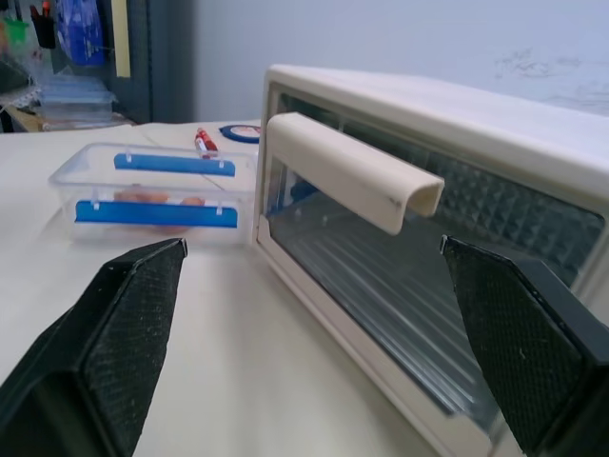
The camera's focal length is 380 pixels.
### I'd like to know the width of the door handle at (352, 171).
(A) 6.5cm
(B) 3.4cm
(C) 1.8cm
(B)

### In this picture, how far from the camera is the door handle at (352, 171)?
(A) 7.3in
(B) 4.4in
(A)

